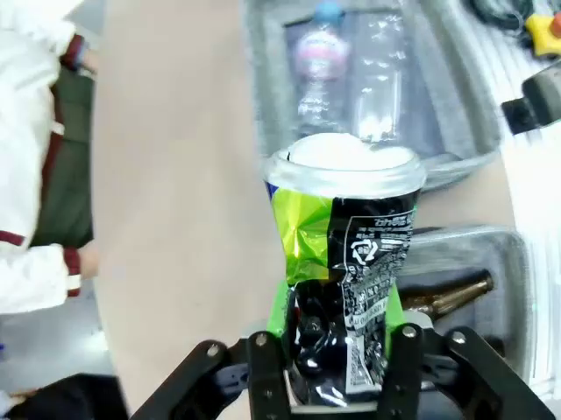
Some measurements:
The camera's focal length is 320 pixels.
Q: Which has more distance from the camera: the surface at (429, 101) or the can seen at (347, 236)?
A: The surface at (429, 101), by depth.
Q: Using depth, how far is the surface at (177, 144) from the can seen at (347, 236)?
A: roughly 38.0 centimeters
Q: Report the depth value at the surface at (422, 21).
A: Looks like 31.9 centimeters.
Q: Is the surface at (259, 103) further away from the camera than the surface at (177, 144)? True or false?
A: False.
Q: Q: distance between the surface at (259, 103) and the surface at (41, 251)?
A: They're about 41.3 centimeters apart.
